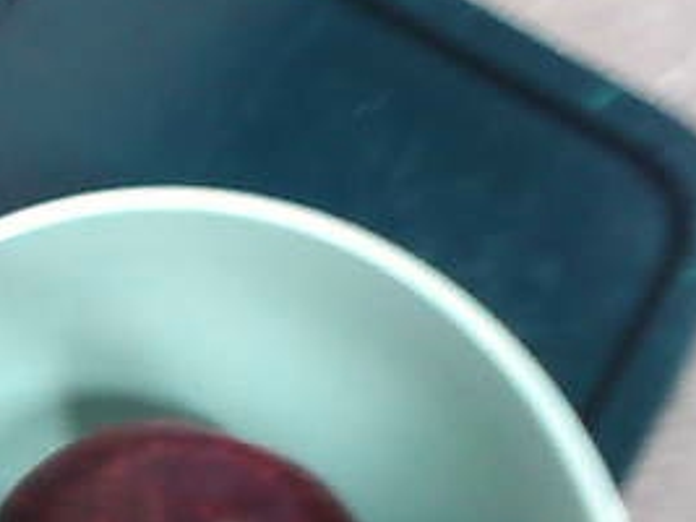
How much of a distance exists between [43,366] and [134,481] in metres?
0.05

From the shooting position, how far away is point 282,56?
250mm

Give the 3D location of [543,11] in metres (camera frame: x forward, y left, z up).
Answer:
(0.266, -0.041, 0.054)

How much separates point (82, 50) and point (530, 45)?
94 mm

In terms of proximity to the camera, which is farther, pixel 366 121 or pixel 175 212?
pixel 366 121

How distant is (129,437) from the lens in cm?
16.7

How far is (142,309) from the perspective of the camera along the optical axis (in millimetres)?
193

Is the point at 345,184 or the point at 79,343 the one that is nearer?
the point at 79,343

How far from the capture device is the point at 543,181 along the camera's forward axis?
24.8cm

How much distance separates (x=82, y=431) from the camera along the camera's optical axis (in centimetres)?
20.9

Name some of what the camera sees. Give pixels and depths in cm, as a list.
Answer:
- teal bowl [426,405]: 19.0 cm
- dark tray [243,37]: 25.0 cm

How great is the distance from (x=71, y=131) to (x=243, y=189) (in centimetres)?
3.7

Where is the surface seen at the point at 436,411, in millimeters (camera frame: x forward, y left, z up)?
(188, -14, -24)

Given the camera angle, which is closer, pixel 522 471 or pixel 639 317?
pixel 522 471

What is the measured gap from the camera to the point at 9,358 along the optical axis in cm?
19.1

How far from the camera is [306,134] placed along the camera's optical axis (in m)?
0.24

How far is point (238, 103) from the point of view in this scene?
24.4 centimetres

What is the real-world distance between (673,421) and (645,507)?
1.8 centimetres
